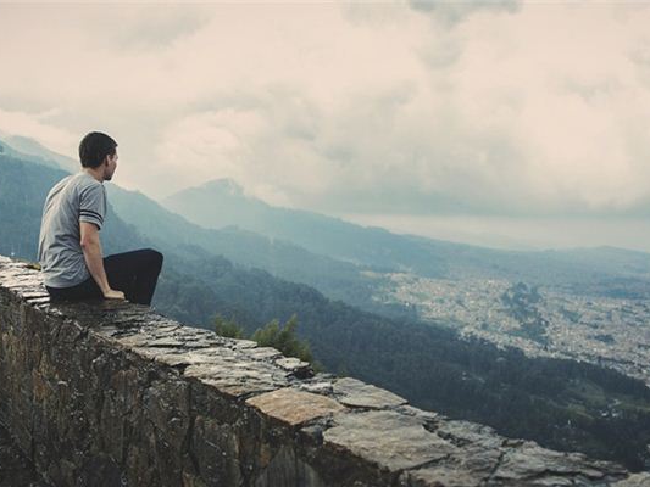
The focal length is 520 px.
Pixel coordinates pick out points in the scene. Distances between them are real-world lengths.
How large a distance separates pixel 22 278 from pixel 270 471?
15.9ft

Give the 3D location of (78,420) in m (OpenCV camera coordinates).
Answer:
(-2.03, 1.46, 4.34)

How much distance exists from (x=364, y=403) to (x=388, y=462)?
861 mm

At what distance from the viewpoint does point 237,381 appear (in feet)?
11.0

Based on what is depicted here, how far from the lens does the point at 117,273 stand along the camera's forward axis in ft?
18.8

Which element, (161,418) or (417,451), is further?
(161,418)

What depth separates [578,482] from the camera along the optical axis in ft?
7.43

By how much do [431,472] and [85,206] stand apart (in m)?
4.06

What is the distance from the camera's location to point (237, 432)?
303cm

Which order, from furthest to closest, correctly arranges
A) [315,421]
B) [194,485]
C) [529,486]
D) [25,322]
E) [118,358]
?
1. [25,322]
2. [118,358]
3. [194,485]
4. [315,421]
5. [529,486]

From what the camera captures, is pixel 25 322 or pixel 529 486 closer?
pixel 529 486

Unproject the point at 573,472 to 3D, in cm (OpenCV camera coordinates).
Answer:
(112, 103, 235)

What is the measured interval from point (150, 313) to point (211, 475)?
2.29 meters

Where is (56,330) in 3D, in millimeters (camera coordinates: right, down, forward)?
(-2370, 771, 4647)

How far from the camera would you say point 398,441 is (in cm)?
259

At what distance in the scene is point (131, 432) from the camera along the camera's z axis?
3809 millimetres

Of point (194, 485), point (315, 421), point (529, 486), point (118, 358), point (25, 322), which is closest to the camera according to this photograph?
point (529, 486)

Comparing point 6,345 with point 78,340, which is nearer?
point 78,340

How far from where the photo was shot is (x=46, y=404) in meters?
4.74

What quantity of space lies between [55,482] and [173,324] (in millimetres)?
1697

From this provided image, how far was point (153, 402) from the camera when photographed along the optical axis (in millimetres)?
3628

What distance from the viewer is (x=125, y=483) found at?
12.7 feet

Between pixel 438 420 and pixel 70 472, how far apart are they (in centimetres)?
329
